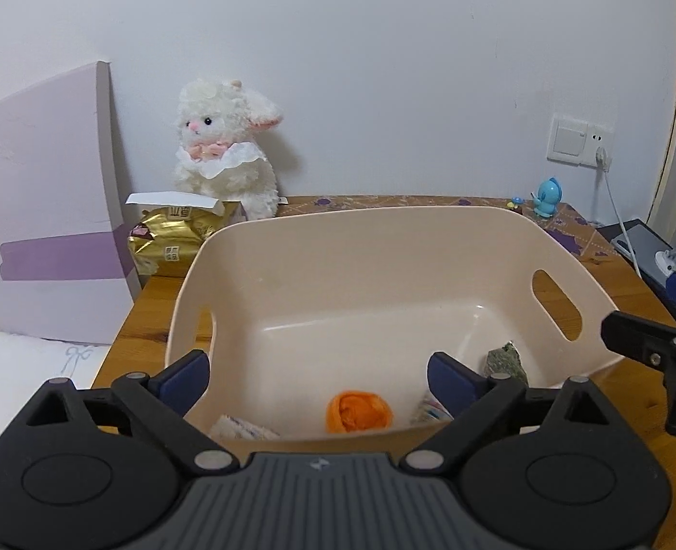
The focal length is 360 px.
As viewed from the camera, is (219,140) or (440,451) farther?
(219,140)

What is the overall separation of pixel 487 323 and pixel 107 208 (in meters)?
0.582

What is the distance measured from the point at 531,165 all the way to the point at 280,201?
0.472m

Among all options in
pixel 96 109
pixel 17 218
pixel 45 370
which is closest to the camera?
pixel 96 109

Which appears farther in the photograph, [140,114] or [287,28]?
[140,114]

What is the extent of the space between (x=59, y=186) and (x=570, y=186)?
97.7 centimetres

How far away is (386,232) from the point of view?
1.065 ft

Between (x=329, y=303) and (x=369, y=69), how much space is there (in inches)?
14.76

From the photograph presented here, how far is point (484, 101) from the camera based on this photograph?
1.717ft

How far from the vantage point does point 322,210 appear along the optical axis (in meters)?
0.573

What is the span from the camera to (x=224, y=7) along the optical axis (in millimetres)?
417

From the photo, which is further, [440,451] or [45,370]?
[45,370]

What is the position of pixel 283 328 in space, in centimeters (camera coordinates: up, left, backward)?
(-5.3, 5.4, -35.5)

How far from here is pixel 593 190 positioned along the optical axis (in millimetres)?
620

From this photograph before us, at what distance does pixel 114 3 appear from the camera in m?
0.377

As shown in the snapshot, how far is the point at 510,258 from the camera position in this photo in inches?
13.02

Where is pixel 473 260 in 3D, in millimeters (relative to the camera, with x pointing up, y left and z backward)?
(14, -139, -352)

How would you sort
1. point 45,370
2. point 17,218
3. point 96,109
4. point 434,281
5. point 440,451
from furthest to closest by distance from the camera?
point 45,370, point 17,218, point 96,109, point 434,281, point 440,451

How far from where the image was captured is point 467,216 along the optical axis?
327mm

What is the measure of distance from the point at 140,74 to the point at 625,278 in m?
0.841

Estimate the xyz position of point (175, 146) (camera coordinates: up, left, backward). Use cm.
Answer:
(22.1, 27.6, -54.6)

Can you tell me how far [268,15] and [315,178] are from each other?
0.289 metres

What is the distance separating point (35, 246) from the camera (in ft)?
1.708
